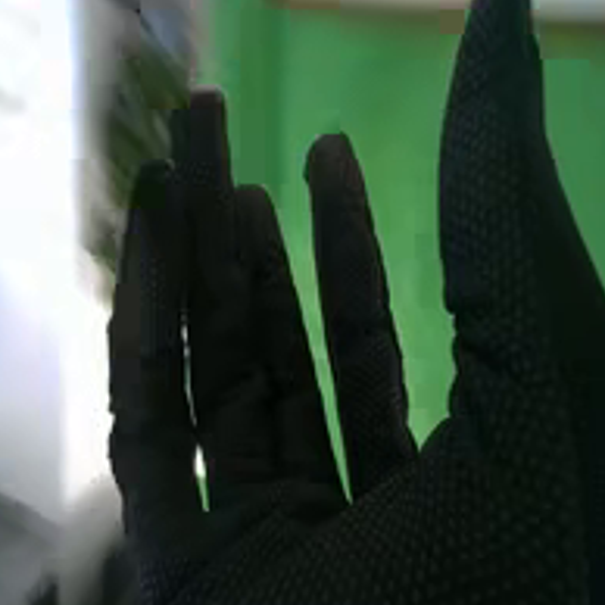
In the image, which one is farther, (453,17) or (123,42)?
(123,42)

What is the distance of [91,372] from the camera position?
271.7 cm

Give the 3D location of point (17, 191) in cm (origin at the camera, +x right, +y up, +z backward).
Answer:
(-206.9, 45.1, -248.0)

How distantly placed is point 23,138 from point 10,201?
277mm

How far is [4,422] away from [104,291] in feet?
3.027

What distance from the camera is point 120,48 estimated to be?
8.618 ft

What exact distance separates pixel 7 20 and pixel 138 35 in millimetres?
843

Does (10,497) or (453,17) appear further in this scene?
(10,497)

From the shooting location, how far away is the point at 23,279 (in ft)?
8.275

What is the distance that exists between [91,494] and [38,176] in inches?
56.67

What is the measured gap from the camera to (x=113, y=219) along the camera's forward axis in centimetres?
271.3

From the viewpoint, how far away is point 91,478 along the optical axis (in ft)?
9.146

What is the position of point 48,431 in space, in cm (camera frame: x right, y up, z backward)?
(-192.1, -55.1, -258.7)

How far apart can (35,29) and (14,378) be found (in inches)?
56.79

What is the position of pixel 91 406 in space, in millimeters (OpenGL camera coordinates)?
(-1677, -469, -2742)

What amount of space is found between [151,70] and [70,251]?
0.954 metres

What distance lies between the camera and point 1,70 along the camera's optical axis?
240.7cm

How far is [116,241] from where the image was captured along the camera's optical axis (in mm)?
2734

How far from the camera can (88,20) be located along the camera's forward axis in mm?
2416

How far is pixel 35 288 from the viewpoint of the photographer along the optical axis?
2.520 meters

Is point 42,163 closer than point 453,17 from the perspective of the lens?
No
